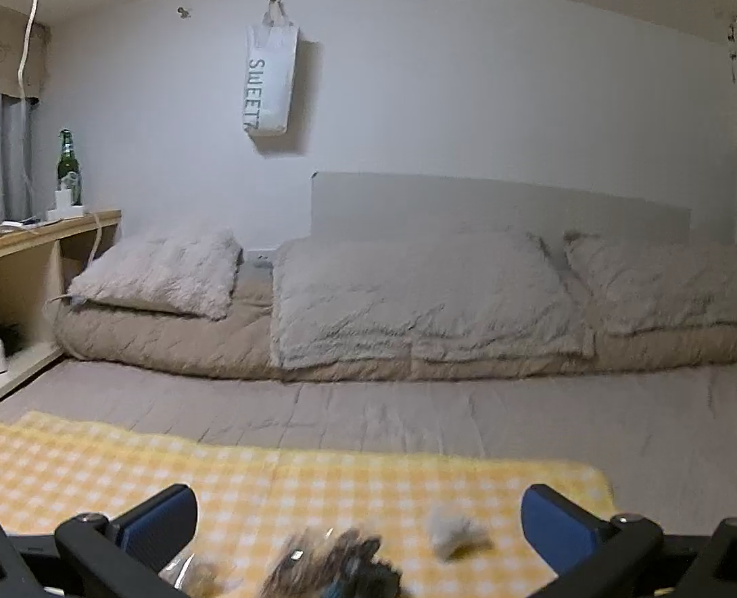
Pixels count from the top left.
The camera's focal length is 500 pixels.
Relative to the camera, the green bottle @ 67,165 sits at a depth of 122.7 cm.
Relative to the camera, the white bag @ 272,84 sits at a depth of 116.9 cm.
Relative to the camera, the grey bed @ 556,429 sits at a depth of 79.9 cm.
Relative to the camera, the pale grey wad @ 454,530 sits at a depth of 50.7 cm.
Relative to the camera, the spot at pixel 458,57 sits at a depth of 125.7 cm.
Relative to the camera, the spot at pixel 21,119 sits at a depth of 117.5 cm.
